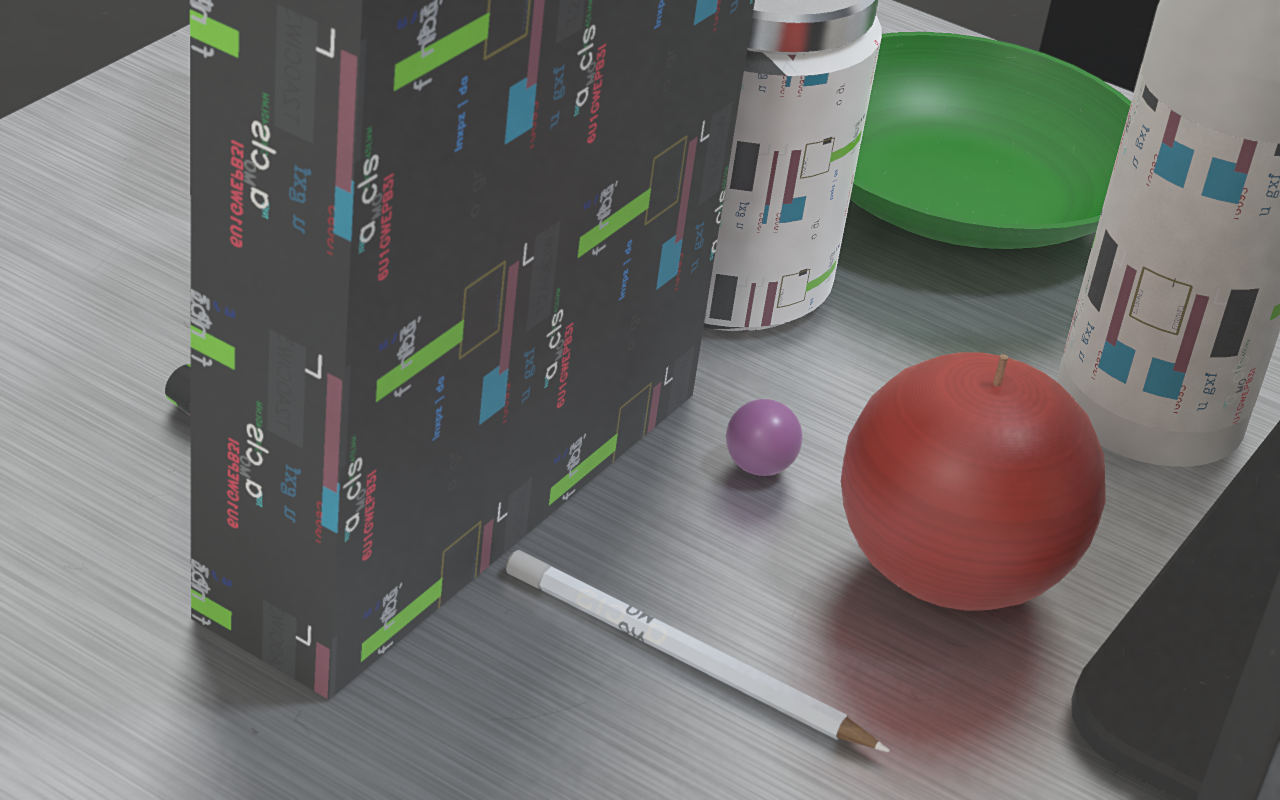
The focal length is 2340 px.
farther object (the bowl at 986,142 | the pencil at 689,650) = bowl
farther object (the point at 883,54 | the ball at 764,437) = point at 883,54
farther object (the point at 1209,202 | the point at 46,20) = point at 46,20
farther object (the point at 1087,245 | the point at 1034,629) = point at 1087,245
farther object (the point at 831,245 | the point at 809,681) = point at 831,245
